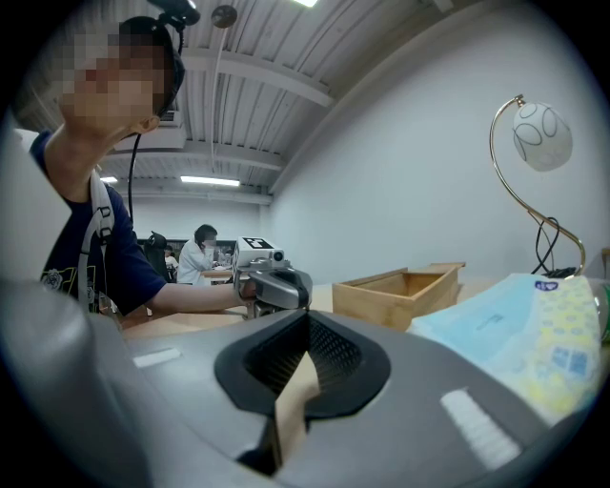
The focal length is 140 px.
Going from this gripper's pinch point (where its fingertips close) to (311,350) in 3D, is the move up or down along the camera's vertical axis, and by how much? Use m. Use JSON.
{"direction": "down", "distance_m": 0.029}

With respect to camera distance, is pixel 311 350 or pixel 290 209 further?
pixel 290 209

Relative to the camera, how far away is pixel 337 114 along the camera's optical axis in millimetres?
1527

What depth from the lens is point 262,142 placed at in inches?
98.39

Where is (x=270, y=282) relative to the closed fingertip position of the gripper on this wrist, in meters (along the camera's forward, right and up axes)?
(0.080, -0.040, -0.001)

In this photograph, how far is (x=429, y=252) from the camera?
819 millimetres

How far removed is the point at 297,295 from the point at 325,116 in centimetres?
232.2

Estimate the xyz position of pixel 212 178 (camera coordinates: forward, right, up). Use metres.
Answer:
(2.886, -2.199, 1.509)

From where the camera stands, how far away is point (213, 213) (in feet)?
12.117

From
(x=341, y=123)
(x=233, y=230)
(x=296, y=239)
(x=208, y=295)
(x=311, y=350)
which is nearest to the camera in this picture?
(x=311, y=350)

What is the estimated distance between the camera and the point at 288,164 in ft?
8.512

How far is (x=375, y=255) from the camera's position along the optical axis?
1.217 metres

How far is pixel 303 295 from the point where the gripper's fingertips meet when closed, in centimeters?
5.6

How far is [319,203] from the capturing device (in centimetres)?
191.9

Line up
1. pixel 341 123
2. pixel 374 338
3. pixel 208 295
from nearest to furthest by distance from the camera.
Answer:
1. pixel 374 338
2. pixel 208 295
3. pixel 341 123

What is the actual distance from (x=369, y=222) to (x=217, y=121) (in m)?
2.887

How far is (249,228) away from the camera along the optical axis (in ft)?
13.490

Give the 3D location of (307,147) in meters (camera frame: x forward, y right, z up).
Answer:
(2.139, 0.031, 1.587)

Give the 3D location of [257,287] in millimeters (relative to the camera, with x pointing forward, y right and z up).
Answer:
(201, -70, -66)

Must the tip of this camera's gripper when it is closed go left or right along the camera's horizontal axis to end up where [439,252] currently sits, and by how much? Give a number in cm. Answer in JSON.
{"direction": "right", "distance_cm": 90.4}

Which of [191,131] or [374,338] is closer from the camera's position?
[374,338]

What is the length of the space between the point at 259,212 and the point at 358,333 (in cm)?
449.4

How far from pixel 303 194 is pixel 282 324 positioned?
2.358 m

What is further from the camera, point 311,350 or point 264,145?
point 264,145

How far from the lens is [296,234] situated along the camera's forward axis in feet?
8.174

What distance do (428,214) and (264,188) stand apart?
4.100 m

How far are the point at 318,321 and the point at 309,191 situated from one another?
7.272 feet
